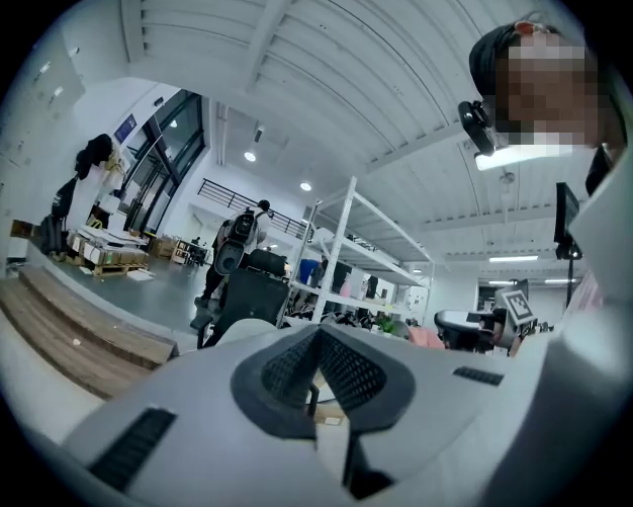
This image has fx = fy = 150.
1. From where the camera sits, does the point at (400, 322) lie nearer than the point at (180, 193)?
yes
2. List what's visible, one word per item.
people, backpack, chair, steps, lights, ceiling, railing, frame, pallet, boxes, window, gripper
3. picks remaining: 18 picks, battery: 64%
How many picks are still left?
There are 18 picks remaining.
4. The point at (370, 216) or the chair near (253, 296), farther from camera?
The farther one is the point at (370, 216).
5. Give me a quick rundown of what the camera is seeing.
It's a fisheye view of a large white indoor workspace with a ribbed ceiling and bright lights. Someone with a backpack is standing near a dark office chair, with a white metal frame beside them, and another person's head with a blurred face is at the upper right. There are wooden steps on the left, and the gripper's pale body with dark perforated parts fills the bottom.
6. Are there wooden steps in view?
Yes, there are wooden steps on the left side.
